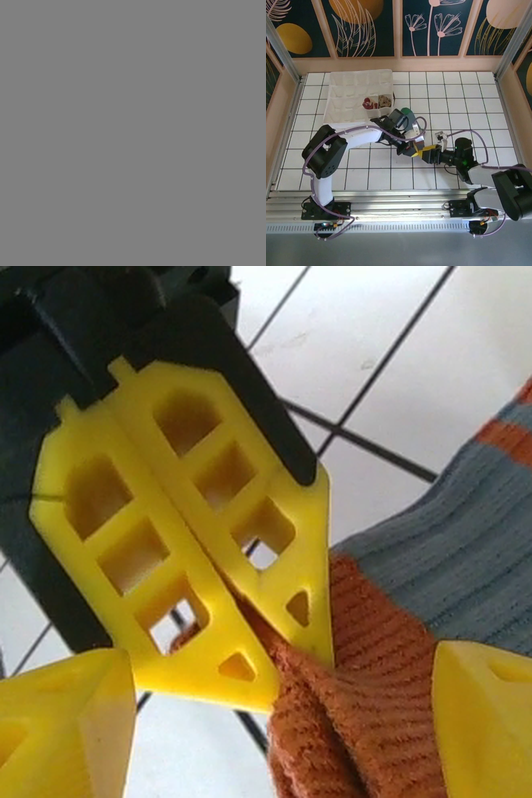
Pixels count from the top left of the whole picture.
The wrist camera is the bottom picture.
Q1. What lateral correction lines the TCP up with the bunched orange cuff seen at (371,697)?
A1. 15 mm right or so.

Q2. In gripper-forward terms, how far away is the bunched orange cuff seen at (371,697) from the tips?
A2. 7 mm forward.

